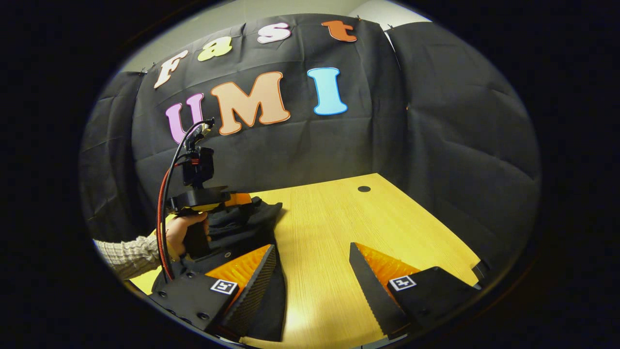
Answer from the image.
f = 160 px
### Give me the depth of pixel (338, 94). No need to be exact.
61 cm

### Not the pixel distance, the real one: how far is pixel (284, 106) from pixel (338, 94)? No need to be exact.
26 cm

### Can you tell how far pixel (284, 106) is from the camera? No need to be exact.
62 cm

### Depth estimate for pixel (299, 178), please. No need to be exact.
77 cm

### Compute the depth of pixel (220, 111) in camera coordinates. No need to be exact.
59 cm

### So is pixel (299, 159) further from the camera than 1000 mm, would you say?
Nope

